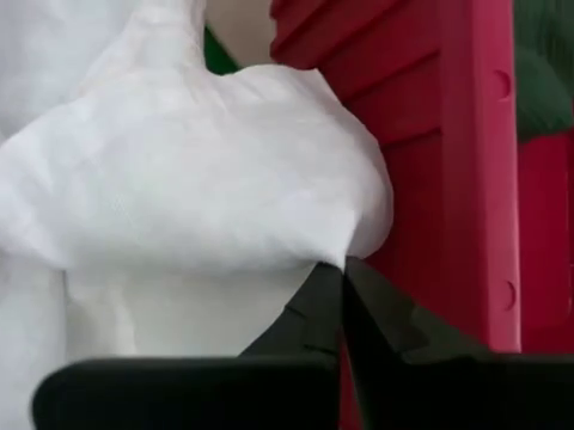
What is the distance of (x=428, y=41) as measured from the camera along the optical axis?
14.1 centimetres

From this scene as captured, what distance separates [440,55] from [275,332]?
4.58 inches

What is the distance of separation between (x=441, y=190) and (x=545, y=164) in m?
0.404

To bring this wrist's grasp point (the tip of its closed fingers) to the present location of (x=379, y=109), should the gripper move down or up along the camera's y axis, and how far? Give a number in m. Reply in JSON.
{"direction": "up", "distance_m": 0.067}

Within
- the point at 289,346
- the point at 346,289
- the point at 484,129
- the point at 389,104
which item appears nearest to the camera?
the point at 289,346

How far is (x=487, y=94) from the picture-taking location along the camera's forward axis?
11.9 cm

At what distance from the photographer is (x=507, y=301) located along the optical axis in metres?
0.118

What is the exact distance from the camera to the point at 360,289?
82 mm

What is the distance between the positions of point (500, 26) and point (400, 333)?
0.110 meters

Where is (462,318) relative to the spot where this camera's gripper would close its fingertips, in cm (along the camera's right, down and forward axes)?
(4.5, 1.5, 1.6)

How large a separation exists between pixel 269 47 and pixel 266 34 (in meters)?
0.012

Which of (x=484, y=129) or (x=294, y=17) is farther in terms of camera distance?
(x=294, y=17)

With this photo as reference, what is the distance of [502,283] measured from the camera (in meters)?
0.118

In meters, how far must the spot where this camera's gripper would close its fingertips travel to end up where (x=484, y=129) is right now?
0.067

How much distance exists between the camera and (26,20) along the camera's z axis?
22.2 centimetres

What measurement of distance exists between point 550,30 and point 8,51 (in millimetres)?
410

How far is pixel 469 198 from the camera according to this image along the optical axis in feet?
0.397

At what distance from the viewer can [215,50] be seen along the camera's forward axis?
28.8 centimetres

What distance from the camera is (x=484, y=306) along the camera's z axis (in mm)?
117

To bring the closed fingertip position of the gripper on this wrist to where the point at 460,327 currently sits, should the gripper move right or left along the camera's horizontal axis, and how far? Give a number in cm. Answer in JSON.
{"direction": "right", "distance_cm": 4.5}

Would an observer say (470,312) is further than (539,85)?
No

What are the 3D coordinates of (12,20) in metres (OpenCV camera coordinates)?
(-0.154, -0.109, 0.219)

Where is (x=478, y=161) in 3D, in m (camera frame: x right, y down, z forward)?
(0.060, -0.016, 0.118)

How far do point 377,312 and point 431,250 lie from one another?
0.078 meters

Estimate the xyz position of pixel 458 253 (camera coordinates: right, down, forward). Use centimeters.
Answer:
(5.7, 1.3, 12.6)

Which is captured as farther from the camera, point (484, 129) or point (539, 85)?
point (539, 85)

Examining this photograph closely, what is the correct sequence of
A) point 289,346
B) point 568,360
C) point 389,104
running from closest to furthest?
point 568,360 → point 289,346 → point 389,104
